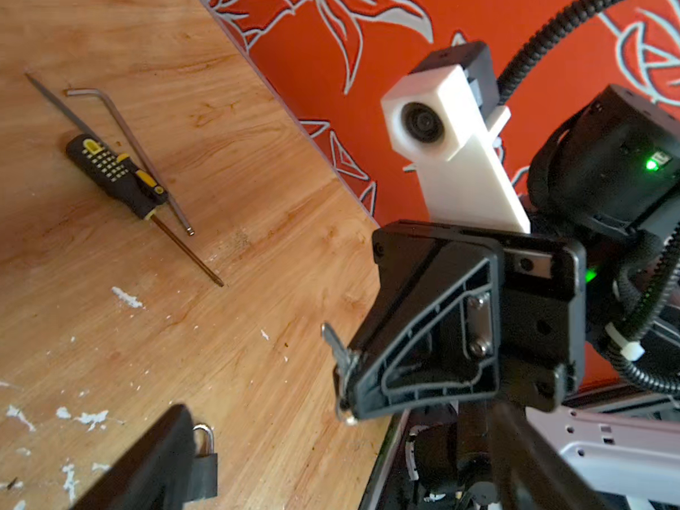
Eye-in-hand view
### Distance from the end of the fingers to the padlock, please. Report lengths in millimetres.
276 mm

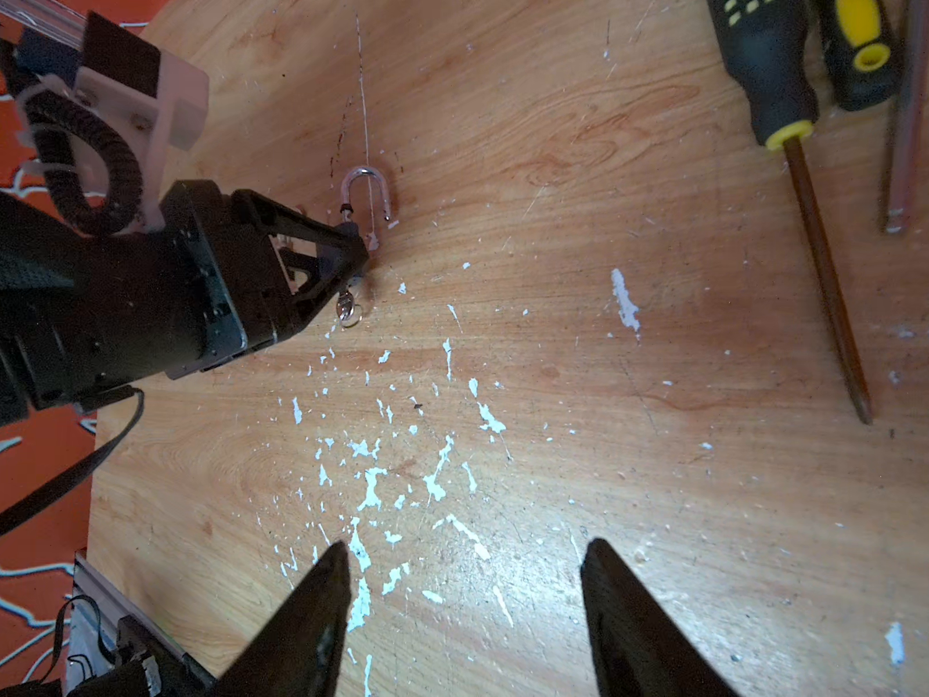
### Distance from the end of the fingers to the thinner screwdriver at (758, 27), please. Report lengths in millimetres.
194 mm

